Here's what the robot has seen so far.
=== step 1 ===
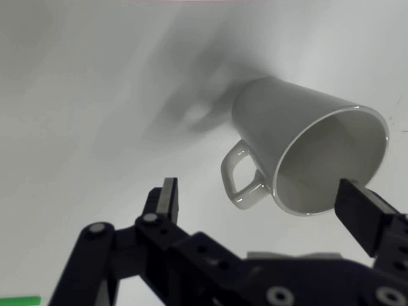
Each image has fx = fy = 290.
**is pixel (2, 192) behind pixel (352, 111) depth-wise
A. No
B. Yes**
B.

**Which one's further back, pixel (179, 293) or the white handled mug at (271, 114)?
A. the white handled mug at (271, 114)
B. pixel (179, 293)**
A.

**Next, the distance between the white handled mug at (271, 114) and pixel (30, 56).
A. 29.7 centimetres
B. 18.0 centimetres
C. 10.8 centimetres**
B.

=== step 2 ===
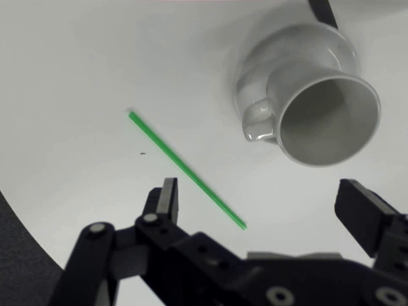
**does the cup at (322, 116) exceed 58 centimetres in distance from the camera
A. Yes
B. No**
B.

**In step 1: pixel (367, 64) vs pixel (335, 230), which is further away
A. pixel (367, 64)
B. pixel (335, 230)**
B.

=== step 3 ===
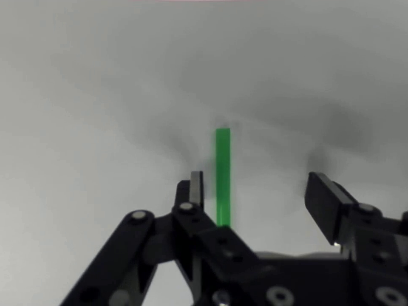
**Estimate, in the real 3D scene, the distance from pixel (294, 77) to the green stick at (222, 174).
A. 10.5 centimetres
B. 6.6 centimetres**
B.

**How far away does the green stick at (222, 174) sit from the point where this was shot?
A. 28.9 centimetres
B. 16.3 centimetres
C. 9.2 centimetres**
B.

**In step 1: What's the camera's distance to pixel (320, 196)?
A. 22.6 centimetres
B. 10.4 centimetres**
A.

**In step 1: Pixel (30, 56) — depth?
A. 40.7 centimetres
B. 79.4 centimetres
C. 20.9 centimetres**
C.

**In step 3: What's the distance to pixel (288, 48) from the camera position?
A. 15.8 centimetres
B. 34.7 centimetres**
A.

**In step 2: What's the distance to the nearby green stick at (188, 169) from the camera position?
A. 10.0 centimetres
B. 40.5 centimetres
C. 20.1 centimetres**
B.

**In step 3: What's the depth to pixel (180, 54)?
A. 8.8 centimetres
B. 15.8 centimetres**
B.

